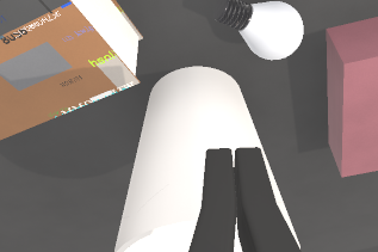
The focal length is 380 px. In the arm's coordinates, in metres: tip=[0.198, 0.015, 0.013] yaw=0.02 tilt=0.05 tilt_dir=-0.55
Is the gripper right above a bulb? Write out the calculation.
Bulb: at (263, 25)
Going straight down, the gripper lands at: (210, 13)
Gap right in the picture ~ 0.023 m
Gap up in the picture ~ 0.008 m (measured in the arm's xy plane; from this camera angle, the point appears below the landing spot)
Picture right, in the arm's axes = (cos(yaw), sin(yaw)) = (cos(0.02), sin(0.02)) = (1.000, 0.020)
Picture up, in the arm's axes = (-sin(yaw), cos(yaw)) = (-0.020, 1.000)
Move = gap right * picture right + gap up * picture up = 0.023 * (1.000, 0.020) + 0.008 * (-0.020, 1.000) = (0.023, 0.008) m
New position = tip + move = (0.198, 0.015) + (0.023, 0.008) = (0.221, 0.023) m
Distance to move = sqrt(0.023**2 + 0.008**2) = 0.024 m
Lined up (within 0.02 m)? 0.024 >= 0.02, so no
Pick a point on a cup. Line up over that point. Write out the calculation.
Cup: at (175, 176)
Going straight down, the gripper lands at: (210, 13)
Gap right in the picture ~ -0.022 m
Gap up in the picture ~ -0.029 m
Picture right, in the arm's axes = (cos(yaw), sin(yaw)) = (cos(0.02), sin(0.02)) = (1.000, 0.020)
Picture up, in the arm's axes = (-sin(yaw), cos(yaw)) = (-0.020, 1.000)
Move = gap right * picture right + gap up * picture up = -0.022 * (1.000, 0.020) + (-0.029) * (-0.020, 1.000) = (-0.021, -0.029) m
New position = tip + move = (0.198, 0.015) + (-0.021, -0.029) = (0.177, -0.014) m
Distance to move = sqrt((-0.021)**2 + (-0.029)**2) = 0.036 m
Already lined up (within 0.02 m)? 0.036 >= 0.02, so no
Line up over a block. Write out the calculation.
Block: at (371, 91)
Going straight down, the gripper lands at: (210, 13)
Gap right in the picture ~ 0.085 m
Gap up in the picture ~ -0.035 m
Picture right, in the arm's axes = (cos(yaw), sin(yaw)) = (cos(0.02), sin(0.02)) = (1.000, 0.020)
Picture up, in the arm's axes = (-sin(yaw), cos(yaw)) = (-0.020, 1.000)
Move = gap right * picture right + gap up * picture up = 0.085 * (1.000, 0.020) + (-0.035) * (-0.020, 1.000) = (0.086, -0.033) m
New position = tip + move = (0.198, 0.015) + (0.086, -0.033) = (0.284, -0.018) m
Distance to move = sqrt(0.086**2 + (-0.033)**2) = 0.092 m
Already lined up (within 0.02 m)? 0.092 >= 0.02, so no
